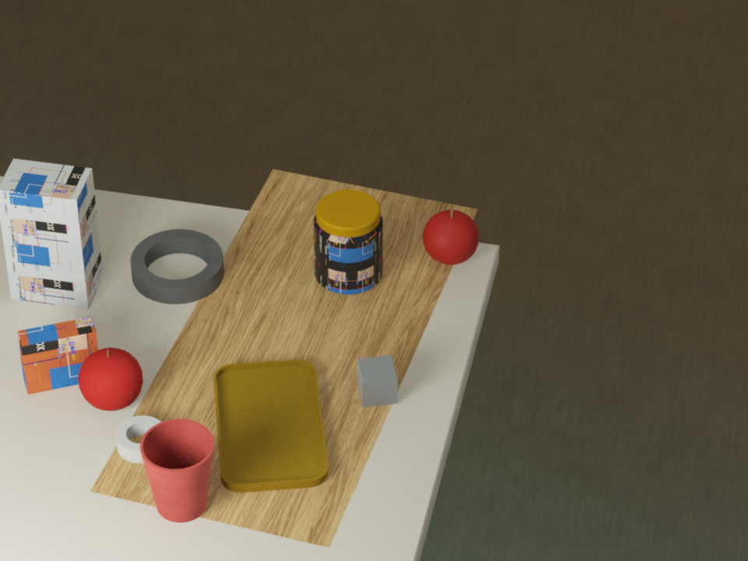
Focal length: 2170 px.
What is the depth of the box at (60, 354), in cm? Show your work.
Physical span ≈ 8.5 cm
Opposite edges: (21, 362), (97, 348)
Span in pixels = sqrt((97 - 21)^2 + (362 - 348)^2) = 77 px
Distance = focal length * physical span / span in pixels = 2170 * 8.5 / 77 = 239.5 cm
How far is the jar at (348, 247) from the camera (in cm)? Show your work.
Physical span ≈ 12.3 cm
Opposite edges: (348, 189), (348, 294)
Span in pixels = 294 - 189 = 105 px
Distance = focal length * physical span / span in pixels = 2170 * 12.3 / 105 = 254.2 cm
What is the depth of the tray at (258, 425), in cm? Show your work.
Physical span ≈ 11.4 cm
Opposite edges: (217, 429), (322, 421)
Span in pixels = sqrt((322 - 217)^2 + (429 - 421)^2) = 105 px
Distance = focal length * physical span / span in pixels = 2170 * 11.4 / 105 = 235.6 cm
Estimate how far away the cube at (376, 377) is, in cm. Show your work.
Physical span ≈ 5.3 cm
Opposite edges: (374, 356), (379, 404)
Span in pixels = sqrt((379 - 374)^2 + (404 - 356)^2) = 48 px
Distance = focal length * physical span / span in pixels = 2170 * 5.3 / 48 = 239.6 cm
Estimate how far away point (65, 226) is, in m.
2.444
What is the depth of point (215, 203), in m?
3.795
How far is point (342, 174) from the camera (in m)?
3.861
